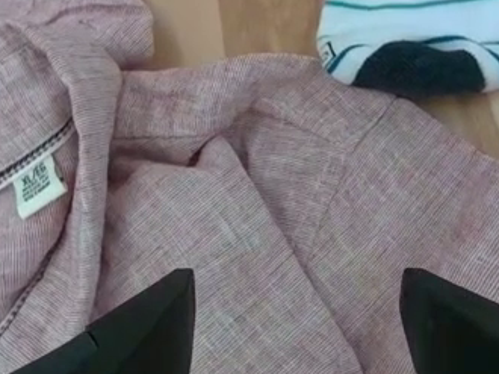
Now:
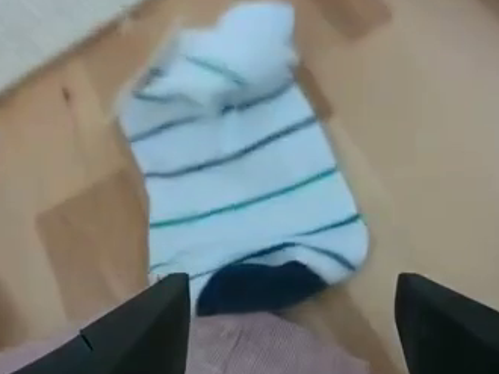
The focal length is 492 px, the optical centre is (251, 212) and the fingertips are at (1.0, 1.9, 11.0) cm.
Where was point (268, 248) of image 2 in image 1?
[437, 37]
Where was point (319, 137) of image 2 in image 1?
out of view
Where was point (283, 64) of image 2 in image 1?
out of view
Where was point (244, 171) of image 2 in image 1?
out of view
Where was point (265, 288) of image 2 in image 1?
[423, 69]
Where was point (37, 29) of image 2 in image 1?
out of view
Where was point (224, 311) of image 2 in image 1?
[379, 83]
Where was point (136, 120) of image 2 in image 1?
out of view
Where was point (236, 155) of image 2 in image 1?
out of view
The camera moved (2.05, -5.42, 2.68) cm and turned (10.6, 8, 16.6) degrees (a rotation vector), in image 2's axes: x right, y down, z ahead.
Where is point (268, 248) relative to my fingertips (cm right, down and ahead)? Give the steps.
Match in image 1: (437, 37)
Lens distortion: small
Without the rotation = (437, 37) rotated by (-10.6, -8, -16.6) degrees = (316, 106)
Shift in y = 106 − 248 = -142 px
Pixels from centre = 106 − 212 = -106 px
Depth = (focal length × move down − pixels from centre × move ahead) ÷ shift = (492 × (-5.42) − (-106) × 2.68) ÷ (-142) = (-2666.64 − (-284.08)) ÷ (-142) = -2382.56 ÷ (-142) = 16.8 cm
Right of the camera = (x − centre x) × depth ÷ focal length = (268 − 251) × 16.8 ÷ 492 = 0.6 cm
Down from the camera = (y − centre y) × depth ÷ focal length = (248 − 212) × 16.8 ÷ 492 = 1.2 cm
From the fingertips = (right, down, depth) − fingertips = (0.6, 1.2, 16.8) − (1.0, 1.9, 11.0) = (-0.4, -0.7, 5.8) cm
If I closed now, would that point be between the fingertips? no
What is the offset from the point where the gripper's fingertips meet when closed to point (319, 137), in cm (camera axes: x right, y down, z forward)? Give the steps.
Match in image 1: out of view, so can't triangulate
Depth by eye ≈ 18.2 cm
Right of the camera = (x − centre x) × depth ÷ focal length = (319 − 251) × 18.2 ÷ 492 = 2.5 cm
Down from the camera = (y − centre y) × depth ÷ focal length = (137 − 212) × 18.2 ÷ 492 = -2.8 cm
From the fingertips = (right, down, depth) − fingertips = (2.5, -2.8, 18.2) − (1.0, 1.9, 11.0) = (1.5, -4.7, 7.2) cm
If I closed now, would that point be between the fingertips? no
